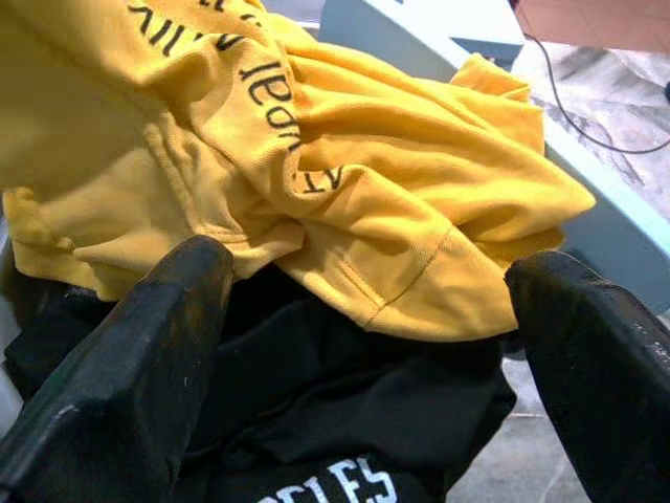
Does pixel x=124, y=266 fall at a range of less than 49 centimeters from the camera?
yes
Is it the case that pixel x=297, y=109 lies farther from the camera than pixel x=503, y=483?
no
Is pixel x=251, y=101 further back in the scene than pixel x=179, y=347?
yes
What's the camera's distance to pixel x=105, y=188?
21.2 centimeters
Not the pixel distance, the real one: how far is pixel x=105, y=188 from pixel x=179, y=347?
17.4 centimeters
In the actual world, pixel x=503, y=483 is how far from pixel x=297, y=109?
80.6 centimeters
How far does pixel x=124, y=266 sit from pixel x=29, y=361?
7.3 centimeters
